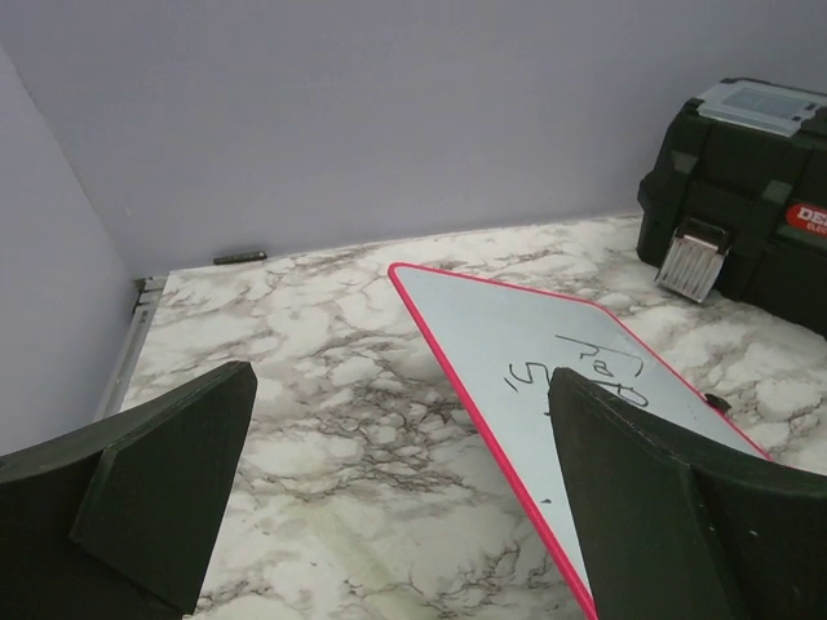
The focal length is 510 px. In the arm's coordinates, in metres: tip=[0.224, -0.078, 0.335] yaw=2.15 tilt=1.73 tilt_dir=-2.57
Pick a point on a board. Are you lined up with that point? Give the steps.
Board: pixel (498, 336)
Spot straight below the gripper: below the image
Offset right in the image ≈ 0.068 m
Offset up in the image ≈ 0.219 m
Image right, in the arm's axes = (cos(yaw), sin(yaw)) = (cos(2.15), sin(2.15)) = (-0.547, 0.837)
Image up, in the arm's axes = (-sin(yaw), cos(yaw)) = (-0.837, -0.547)
Move = offset right × image right + offset up × image up = 0.068 × (-0.547, 0.837) + 0.219 × (-0.837, -0.547) = (-0.220, -0.063) m
Goal = tip + move = (0.224, -0.078) + (-0.220, -0.063) = (0.004, -0.141) m
Length of the move = √((-0.220)² + (-0.063)²) = 0.229 m
Lined up (within 0.02 m)? 0.229 ≥ 0.02, so no
